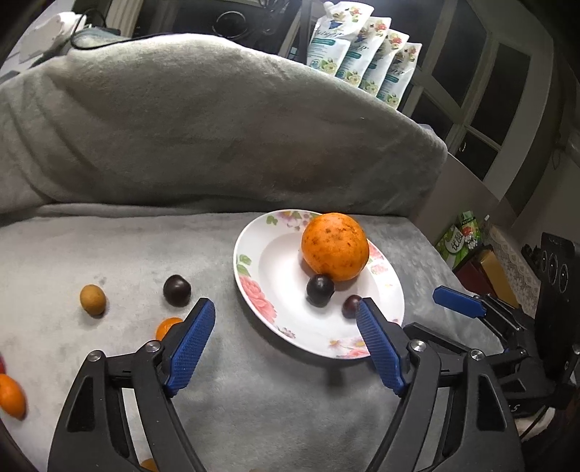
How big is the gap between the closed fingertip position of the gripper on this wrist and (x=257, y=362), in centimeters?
6.5

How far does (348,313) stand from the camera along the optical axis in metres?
0.202

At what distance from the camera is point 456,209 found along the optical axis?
55.7cm

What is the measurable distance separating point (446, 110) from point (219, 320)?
1895mm

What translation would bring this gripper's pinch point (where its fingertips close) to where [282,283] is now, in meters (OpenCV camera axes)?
(-0.002, 0.006, 0.080)

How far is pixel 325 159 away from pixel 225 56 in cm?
17.5

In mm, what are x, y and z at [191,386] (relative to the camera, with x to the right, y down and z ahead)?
(-65, 101, 122)

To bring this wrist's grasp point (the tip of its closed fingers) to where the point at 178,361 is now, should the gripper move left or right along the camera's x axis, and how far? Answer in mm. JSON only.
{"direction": "left", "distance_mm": 40}

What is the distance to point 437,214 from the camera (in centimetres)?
53.3

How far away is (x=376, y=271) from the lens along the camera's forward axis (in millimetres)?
243

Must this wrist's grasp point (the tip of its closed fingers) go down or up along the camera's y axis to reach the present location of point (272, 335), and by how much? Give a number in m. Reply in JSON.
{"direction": "down", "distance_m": 0.043}

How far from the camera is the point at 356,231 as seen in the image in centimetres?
21.4

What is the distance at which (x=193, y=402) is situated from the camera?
11.3cm

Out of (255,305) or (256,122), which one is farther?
(256,122)

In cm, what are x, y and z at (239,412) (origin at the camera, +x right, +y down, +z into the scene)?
(-3.1, 11.8, 11.8)

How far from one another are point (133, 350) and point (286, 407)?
0.120 m

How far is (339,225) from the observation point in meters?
0.208

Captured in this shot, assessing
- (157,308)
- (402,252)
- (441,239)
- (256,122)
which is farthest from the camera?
(441,239)

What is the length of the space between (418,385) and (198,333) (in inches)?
3.66

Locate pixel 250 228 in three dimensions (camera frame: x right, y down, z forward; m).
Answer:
(-0.034, -0.013, 0.217)

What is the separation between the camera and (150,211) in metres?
0.226

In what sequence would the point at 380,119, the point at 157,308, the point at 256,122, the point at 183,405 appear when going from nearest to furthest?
1. the point at 183,405
2. the point at 157,308
3. the point at 256,122
4. the point at 380,119

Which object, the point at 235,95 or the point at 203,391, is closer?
the point at 203,391

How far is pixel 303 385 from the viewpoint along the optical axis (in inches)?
5.76

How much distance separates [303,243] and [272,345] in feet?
0.336

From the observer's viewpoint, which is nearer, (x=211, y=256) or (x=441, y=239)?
(x=211, y=256)

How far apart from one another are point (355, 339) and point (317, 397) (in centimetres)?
6.0
